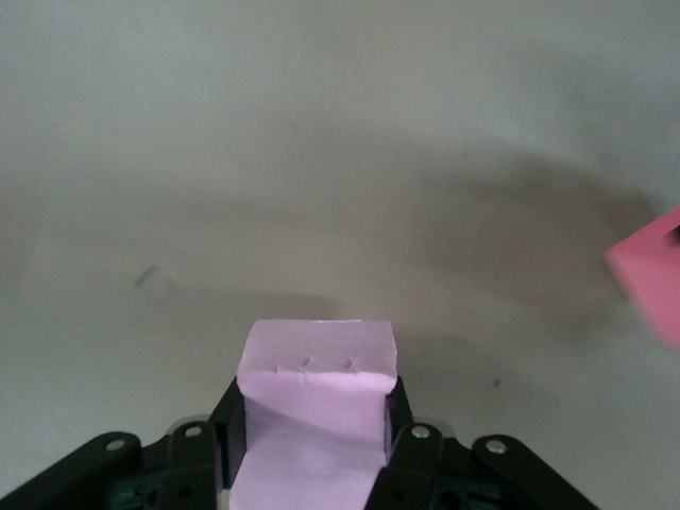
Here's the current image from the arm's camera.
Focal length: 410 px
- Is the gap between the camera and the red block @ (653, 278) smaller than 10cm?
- no
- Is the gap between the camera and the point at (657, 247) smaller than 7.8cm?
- no
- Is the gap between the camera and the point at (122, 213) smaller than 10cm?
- no
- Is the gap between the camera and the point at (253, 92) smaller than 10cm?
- no
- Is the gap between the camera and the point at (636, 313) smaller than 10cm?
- no
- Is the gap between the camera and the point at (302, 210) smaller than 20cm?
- no
